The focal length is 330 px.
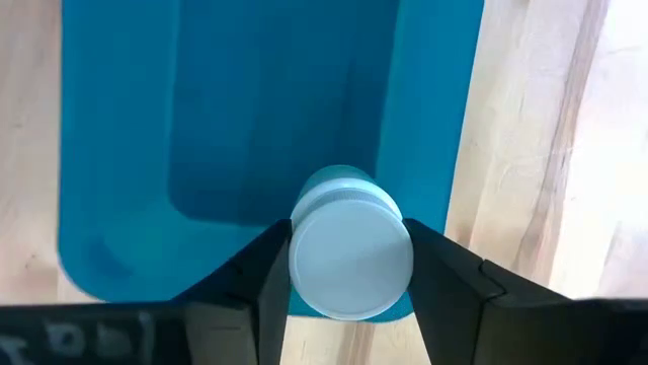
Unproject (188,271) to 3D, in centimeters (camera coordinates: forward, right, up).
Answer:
(17.8, -7.2, -4.8)

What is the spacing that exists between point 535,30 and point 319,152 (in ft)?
0.42

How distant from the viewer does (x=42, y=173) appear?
0.16 metres

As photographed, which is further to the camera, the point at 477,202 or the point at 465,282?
the point at 477,202

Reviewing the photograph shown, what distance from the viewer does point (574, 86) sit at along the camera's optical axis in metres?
0.18

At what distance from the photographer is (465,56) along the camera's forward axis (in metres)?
0.17

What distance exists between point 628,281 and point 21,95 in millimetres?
350

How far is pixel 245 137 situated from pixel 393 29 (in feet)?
0.30

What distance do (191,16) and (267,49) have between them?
0.125 feet

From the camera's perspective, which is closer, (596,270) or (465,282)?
(465,282)

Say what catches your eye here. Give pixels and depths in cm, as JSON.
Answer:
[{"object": "white pill bottle", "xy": [352, 257], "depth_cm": 9.3}]

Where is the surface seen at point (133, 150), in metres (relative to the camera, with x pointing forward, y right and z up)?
(0.164, -0.094, 0.016)

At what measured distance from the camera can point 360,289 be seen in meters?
0.09

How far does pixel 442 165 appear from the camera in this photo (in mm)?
180

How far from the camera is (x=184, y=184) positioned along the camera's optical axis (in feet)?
0.56

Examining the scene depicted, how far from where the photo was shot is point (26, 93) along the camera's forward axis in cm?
15.5

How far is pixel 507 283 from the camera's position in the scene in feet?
0.21

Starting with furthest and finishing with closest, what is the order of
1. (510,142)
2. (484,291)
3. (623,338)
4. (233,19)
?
(510,142) → (233,19) → (484,291) → (623,338)
